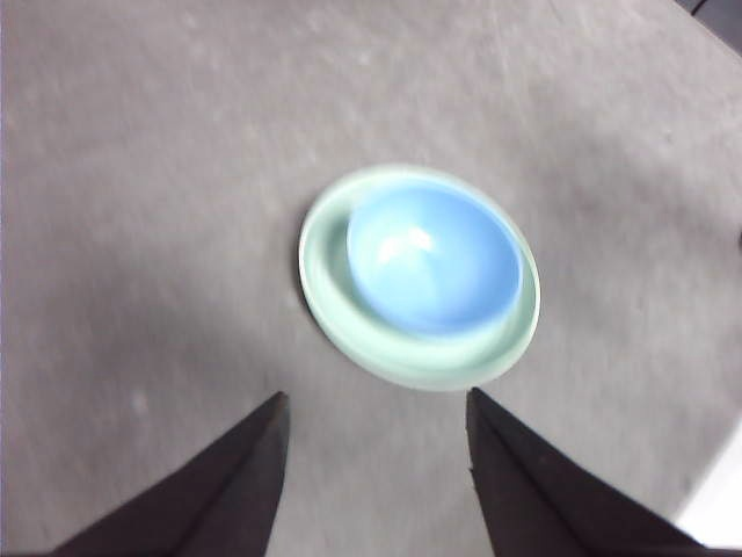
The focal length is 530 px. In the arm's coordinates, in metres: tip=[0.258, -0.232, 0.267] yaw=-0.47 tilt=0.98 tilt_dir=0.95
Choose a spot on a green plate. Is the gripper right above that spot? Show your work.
Green plate: at (394, 354)
Spot straight below the gripper: (297, 553)
Gap right in the picture ≈ 0.060 m
Gap up in the picture ≈ 0.134 m
Picture right, in the arm's axes = (cos(yaw), sin(yaw)) = (cos(-0.47), sin(-0.47)) = (0.892, -0.453)
Picture up, in the arm's axes = (-sin(yaw), cos(yaw)) = (0.453, 0.892)
Move = gap right × picture right + gap up × picture up = 0.060 × (0.892, -0.453) + 0.134 × (0.453, 0.892) = (0.114, 0.092) m
New position = tip + move = (0.258, -0.232) + (0.114, 0.092) = (0.372, -0.140) m
Distance to move = √(0.114² + 0.092²) = 0.146 m
Lined up (within 0.02 m)? 0.146 ≥ 0.02, so no
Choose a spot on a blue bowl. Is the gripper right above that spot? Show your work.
Blue bowl: at (431, 259)
Spot straight below the gripper: (297, 553)
Gap right in the picture ≈ 0.094 m
Gap up in the picture ≈ 0.225 m
Picture right, in the arm's axes = (cos(yaw), sin(yaw)) = (cos(-0.47), sin(-0.47)) = (0.892, -0.453)
Picture up, in the arm's axes = (-sin(yaw), cos(yaw)) = (0.453, 0.892)
Move = gap right × picture right + gap up × picture up = 0.094 × (0.892, -0.453) + 0.225 × (0.453, 0.892) = (0.186, 0.158) m
New position = tip + move = (0.258, -0.232) + (0.186, 0.158) = (0.444, -0.074) m
Distance to move = √(0.186² + 0.158²) = 0.244 m
Lined up (within 0.02 m)? 0.244 ≥ 0.02, so no
